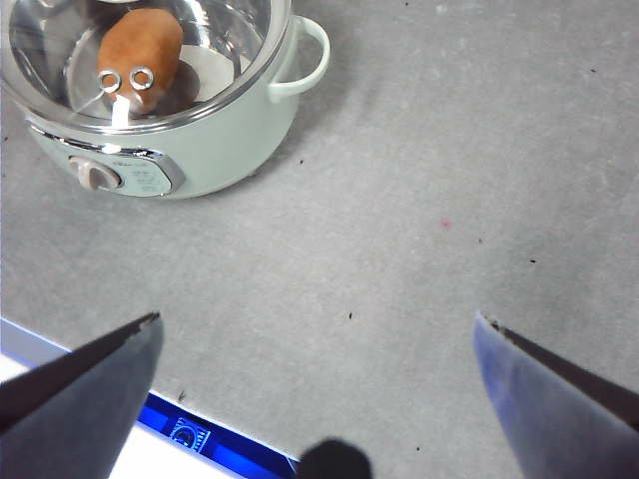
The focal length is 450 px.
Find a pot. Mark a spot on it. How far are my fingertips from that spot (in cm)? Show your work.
Where the fingertips would meet: at (327, 324), depth: about 13.4 cm
Pot: at (216, 124), depth: about 34.0 cm
Forward = object depth - fingertip depth = 34.0 - 13.4 = 20.6 cm
Right of the fingertips: about -8.4 cm
Down from the fingertips: about -11.2 cm
Total distance = sqrt(forward^2 + right^2 + down^2) = sqrt(20.6^2 + (-8.4)^2 + (-11.2)^2) = 24.9 cm
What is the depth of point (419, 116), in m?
0.49
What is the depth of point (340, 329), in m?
0.42
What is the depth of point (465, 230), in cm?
45.1
